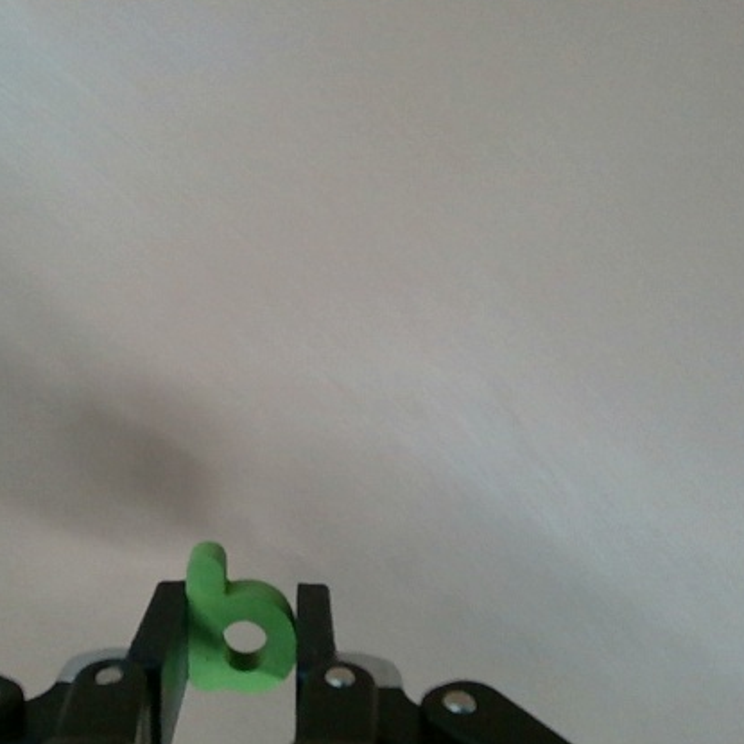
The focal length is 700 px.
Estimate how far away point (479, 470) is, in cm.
21.3
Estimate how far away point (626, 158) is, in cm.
20.3
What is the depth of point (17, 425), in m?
0.194
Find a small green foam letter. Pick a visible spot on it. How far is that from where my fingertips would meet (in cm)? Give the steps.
Where the fingertips would meet: at (241, 645), depth ≈ 16.4 cm
Small green foam letter: at (221, 603), depth ≈ 14.9 cm
Ahead = object depth − fingertip depth = 14.9 − 16.4 = -1.5 cm
Right of the fingertips ≈ -0.3 cm
Down from the fingertips ≈ -1.5 cm
Straight-line distance = √(ahead² + right² + down²) = √((-1.5)² + (-0.3)² + (-1.5)²) = 2.1 cm
